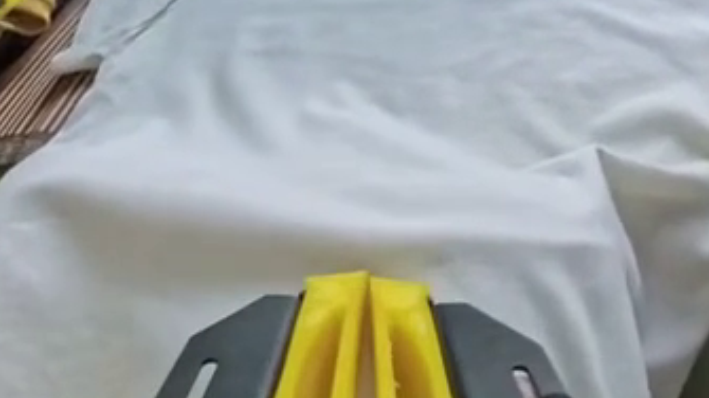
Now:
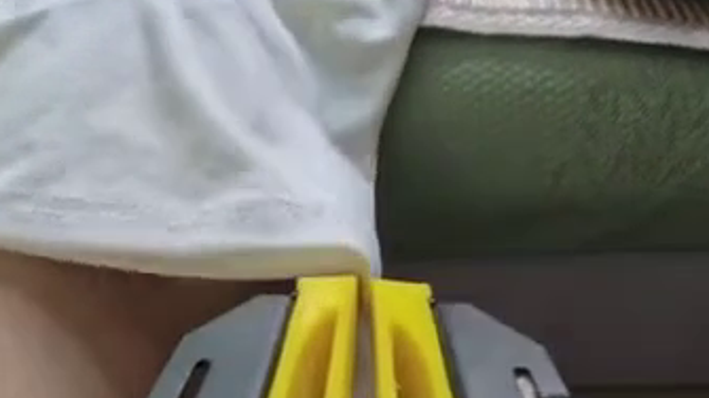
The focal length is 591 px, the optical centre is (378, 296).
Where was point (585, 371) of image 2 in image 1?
out of view
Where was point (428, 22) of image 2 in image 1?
out of view
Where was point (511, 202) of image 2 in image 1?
out of view
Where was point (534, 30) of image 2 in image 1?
out of view
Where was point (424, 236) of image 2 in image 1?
out of view
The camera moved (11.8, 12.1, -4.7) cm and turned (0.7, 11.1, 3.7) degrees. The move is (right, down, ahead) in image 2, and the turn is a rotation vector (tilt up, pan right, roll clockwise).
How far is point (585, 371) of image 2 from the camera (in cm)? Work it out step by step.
In image 1: out of view, so can't triangulate
Estimated depth ≈ 69.8 cm
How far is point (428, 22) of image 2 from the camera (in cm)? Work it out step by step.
In image 1: out of view, so can't triangulate
Estimated depth ≈ 35.7 cm
